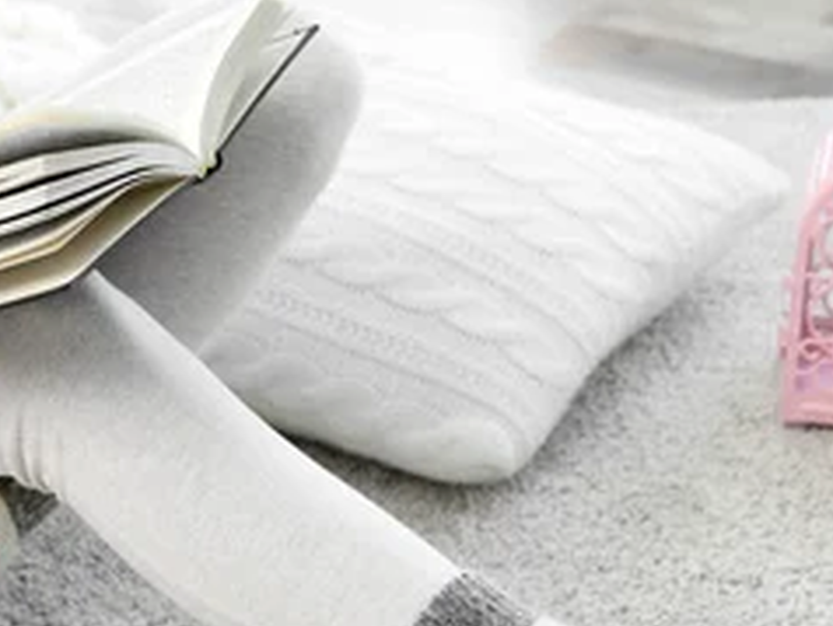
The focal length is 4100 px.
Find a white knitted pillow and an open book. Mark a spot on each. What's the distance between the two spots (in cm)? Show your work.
White knitted pillow: at (481, 267), depth ≈ 250.9 cm
Open book: at (36, 183), depth ≈ 191.7 cm
Gap in the image plane ≈ 26.3 cm
Depth gap = 250.9 - 191.7 = 59.2 cm
Total distance = √(gap in the image plane² + depth gap²) = √(26.3² + 59.2²) = 64.8 cm
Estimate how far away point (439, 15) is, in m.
3.266
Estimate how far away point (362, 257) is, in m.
2.501
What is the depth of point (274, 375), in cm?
246.4
